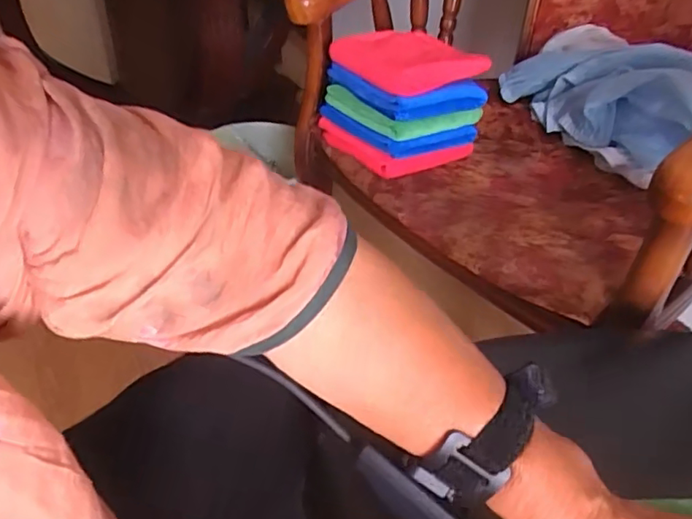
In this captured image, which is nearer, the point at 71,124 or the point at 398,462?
the point at 71,124

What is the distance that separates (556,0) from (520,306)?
1.943ft

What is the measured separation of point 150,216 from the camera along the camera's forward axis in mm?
229

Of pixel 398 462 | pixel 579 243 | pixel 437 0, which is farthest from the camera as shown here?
pixel 437 0

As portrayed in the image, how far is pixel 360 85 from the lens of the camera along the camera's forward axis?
0.812 meters

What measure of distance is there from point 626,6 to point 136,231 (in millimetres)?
948

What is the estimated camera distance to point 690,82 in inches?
29.89

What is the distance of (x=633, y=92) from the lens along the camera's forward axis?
76.6cm

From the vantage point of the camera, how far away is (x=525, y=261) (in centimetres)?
66.9

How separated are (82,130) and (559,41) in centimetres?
90.8

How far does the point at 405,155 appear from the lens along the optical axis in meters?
0.797

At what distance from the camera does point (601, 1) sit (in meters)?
0.923

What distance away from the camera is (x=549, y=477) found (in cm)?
26.8

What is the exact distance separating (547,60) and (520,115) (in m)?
0.103

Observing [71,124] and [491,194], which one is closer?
[71,124]

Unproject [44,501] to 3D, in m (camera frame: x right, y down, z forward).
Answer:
(-0.114, 0.092, 0.225)

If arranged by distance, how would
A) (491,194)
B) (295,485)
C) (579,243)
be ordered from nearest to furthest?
(295,485)
(579,243)
(491,194)

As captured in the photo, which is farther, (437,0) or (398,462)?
(437,0)

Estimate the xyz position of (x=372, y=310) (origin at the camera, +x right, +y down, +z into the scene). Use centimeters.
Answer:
(1.3, 2.5, 28.1)

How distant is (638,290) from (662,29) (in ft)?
1.800

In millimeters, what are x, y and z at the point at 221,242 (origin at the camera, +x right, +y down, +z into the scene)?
(-54, -7, 256)

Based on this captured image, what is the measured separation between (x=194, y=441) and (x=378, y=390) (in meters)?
0.320

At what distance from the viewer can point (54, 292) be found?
23.0 cm
